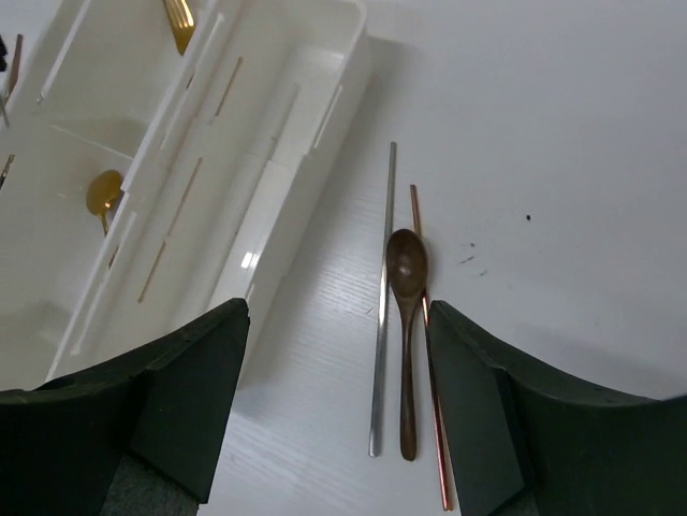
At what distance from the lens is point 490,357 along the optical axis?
9.2 cm

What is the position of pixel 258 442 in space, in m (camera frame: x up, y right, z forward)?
(-0.146, -0.074, 0.326)

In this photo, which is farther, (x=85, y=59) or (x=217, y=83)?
(x=85, y=59)

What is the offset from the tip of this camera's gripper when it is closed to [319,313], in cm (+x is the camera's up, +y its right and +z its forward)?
(-2.6, -2.0, 17.9)

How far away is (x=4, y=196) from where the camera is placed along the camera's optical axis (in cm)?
34.0

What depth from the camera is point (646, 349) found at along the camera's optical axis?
26.6cm

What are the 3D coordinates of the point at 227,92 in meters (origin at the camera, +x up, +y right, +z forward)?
(0.125, -0.097, 0.323)

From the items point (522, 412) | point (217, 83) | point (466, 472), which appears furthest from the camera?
point (217, 83)

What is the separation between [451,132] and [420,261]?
104 mm

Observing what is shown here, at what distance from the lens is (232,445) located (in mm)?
331

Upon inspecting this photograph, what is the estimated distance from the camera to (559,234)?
11.39 inches

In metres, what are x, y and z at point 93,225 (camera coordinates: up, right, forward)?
(0.028, -0.244, 0.394)

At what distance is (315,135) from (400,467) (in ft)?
0.781

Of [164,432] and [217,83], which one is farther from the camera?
[217,83]

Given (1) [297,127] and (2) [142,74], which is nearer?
(1) [297,127]

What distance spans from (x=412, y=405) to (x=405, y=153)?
18.8 centimetres

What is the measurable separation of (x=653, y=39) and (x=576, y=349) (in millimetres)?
222

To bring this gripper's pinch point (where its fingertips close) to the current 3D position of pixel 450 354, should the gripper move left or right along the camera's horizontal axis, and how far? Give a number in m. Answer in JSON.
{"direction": "right", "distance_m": 0.032}

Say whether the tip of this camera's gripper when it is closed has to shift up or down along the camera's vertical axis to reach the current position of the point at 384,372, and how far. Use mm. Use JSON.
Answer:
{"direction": "down", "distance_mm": 67}

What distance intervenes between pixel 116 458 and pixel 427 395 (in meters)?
0.256

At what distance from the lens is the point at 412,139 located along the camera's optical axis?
0.328 m

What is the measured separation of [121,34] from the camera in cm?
37.0

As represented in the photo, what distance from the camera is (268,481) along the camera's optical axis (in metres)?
0.319

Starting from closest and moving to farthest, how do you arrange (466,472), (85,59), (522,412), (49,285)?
(522,412), (466,472), (85,59), (49,285)

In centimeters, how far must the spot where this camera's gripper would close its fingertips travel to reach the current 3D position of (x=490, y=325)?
17.9

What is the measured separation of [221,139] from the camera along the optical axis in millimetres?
334

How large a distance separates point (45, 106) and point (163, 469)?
369mm
